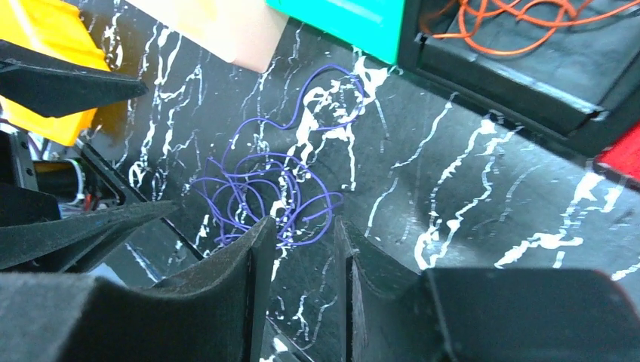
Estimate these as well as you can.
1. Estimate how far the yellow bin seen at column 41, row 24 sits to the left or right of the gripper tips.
31.2 cm to the left, approximately.
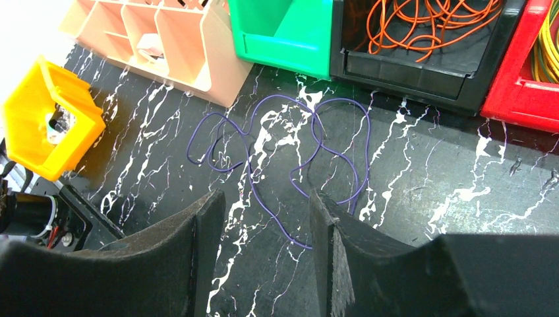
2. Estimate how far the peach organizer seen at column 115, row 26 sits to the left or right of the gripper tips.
23.6 cm to the left, approximately.
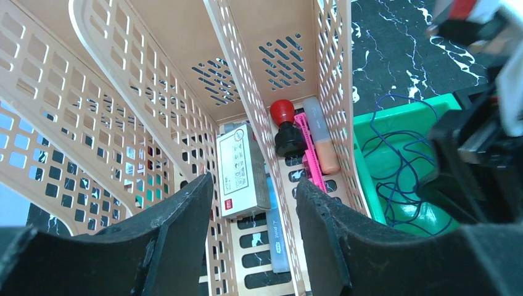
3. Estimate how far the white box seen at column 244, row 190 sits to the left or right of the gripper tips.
1.2 cm to the left, approximately.
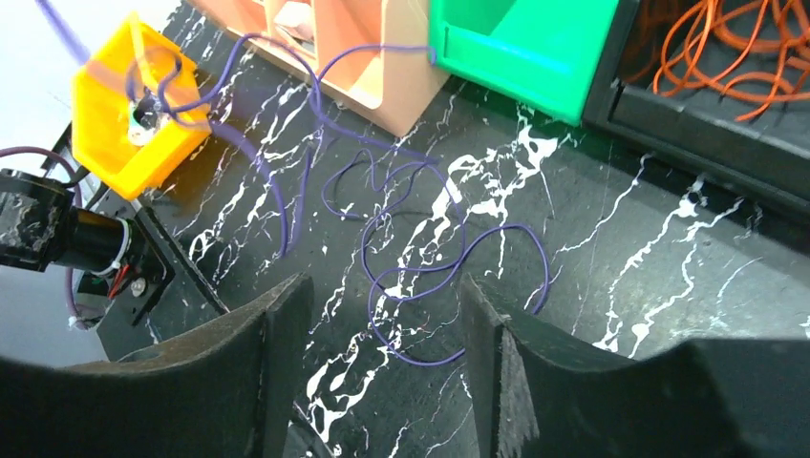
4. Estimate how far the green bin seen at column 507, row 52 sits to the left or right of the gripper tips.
7.1 cm to the right, approximately.
